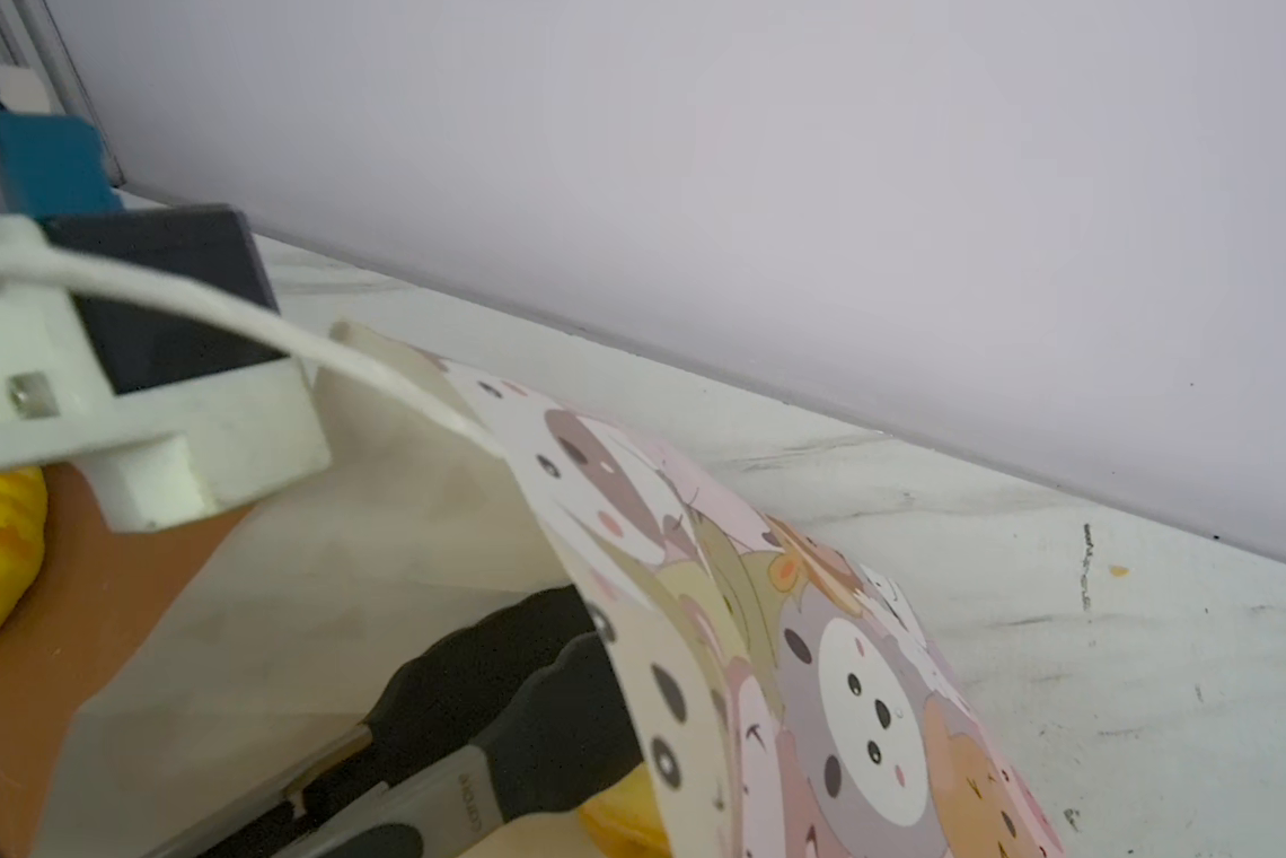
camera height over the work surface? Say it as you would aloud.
fourteen inches

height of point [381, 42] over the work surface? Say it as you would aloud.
six inches

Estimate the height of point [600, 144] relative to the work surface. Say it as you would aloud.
five inches

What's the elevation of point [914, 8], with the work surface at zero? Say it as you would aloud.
nine inches

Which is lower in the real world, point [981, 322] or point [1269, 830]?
point [1269, 830]

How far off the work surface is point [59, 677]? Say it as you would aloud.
zero inches

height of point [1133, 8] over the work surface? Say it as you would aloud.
ten inches

